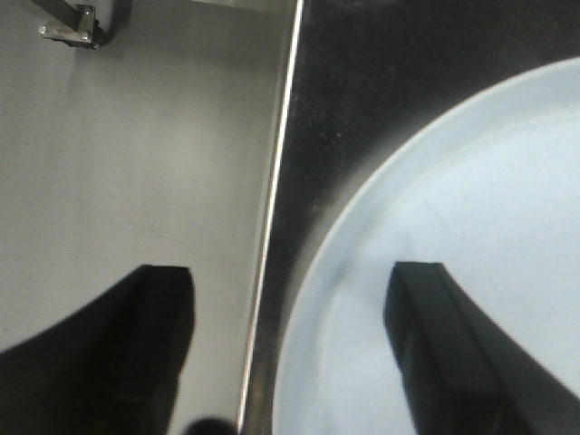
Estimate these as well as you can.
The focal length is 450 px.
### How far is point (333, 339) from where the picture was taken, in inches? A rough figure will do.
5 in.

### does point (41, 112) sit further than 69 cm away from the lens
Yes.

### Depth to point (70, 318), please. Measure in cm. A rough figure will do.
9 cm.

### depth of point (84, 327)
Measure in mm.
85 mm.

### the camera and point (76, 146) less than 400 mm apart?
No.

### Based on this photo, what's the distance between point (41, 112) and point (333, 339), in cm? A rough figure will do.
101 cm.

